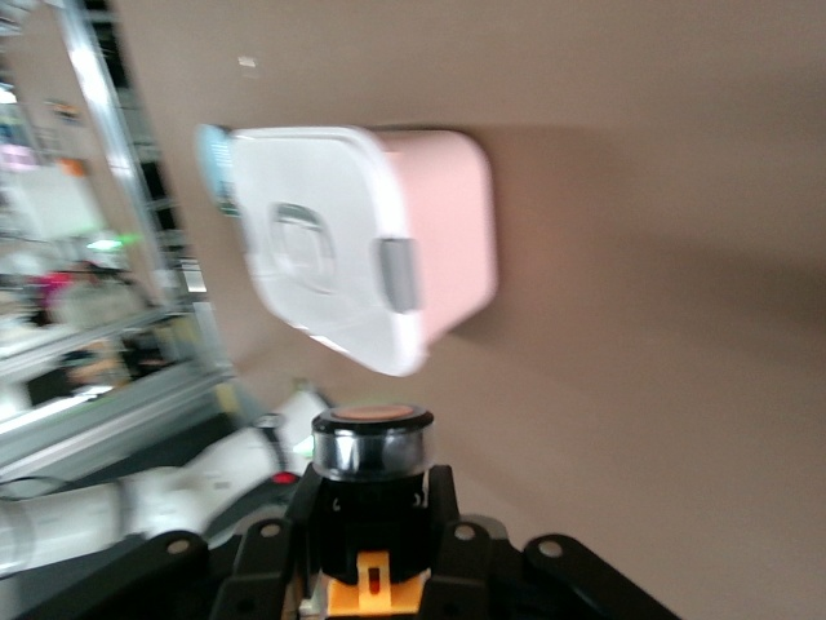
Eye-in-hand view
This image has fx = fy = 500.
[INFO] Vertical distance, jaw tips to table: 12.7 in
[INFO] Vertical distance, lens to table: 15.1 in
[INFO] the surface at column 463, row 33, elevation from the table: 0.0 in
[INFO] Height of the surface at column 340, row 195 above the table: 5.9 in
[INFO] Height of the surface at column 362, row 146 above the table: 5.7 in
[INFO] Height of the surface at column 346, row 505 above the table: 13.5 in
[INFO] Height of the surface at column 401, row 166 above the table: 4.8 in
